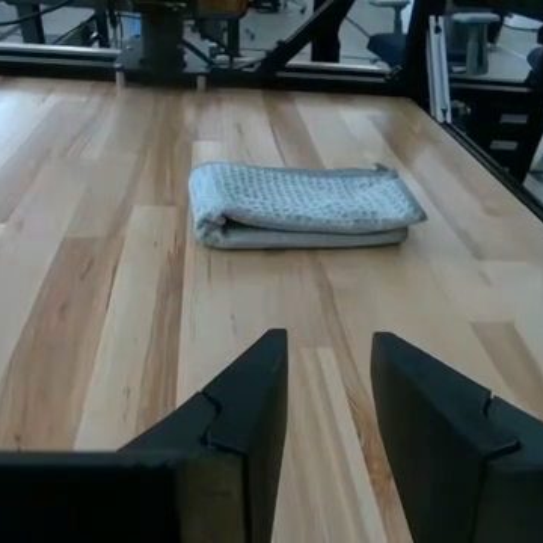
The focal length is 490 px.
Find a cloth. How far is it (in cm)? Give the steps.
Pixel: (263, 208)
Endpoints: (190, 205), (418, 205)
Apparent size = 418 − 190 = 228 px
Physical size ≈ 19.0 cm
Distance = focal length × physical size / apparent size = 490 × 19.0 / 228 = 40.8 cm
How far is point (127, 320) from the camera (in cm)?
30.3
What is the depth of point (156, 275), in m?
0.352
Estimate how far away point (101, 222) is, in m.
0.403
